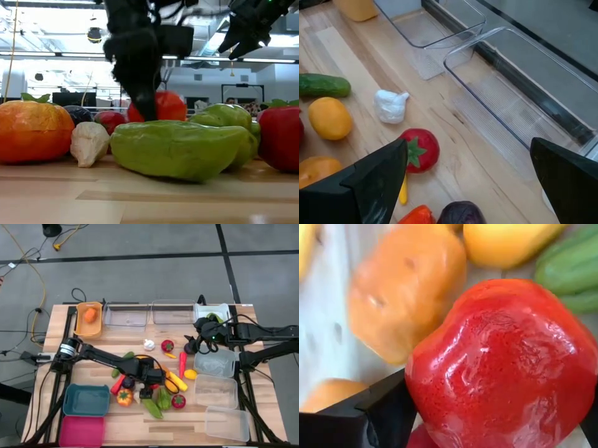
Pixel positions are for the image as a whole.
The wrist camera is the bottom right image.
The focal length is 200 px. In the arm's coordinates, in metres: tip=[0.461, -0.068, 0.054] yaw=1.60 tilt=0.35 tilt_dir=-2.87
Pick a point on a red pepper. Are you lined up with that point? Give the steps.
Red pepper: pixel (504, 361)
Going straight down, the gripper lands at: (493, 373)
Offset right in the image ≈ 0.003 m
Offset up in the image ≈ 0.012 m
Image right, in the arm's axes = (cos(yaw), sin(yaw)) = (cos(1.60), sin(1.60)) = (-0.029, 1.000)
Image up, in the arm's axes = (-sin(yaw), cos(yaw)) = (-1.000, -0.029)
Move = offset right × image right + offset up × image up = 0.003 × (-0.029, 1.000) + 0.012 × (-1.000, -0.029) = (-0.012, 0.003) m
New position = tip + move = (0.461, -0.068) + (-0.012, 0.003) = (0.449, -0.065) m
Distance to move = √((-0.012)² + 0.003²) = 0.012 m
Lined up (within 0.02 m)? 0.012 < 0.02, so yes
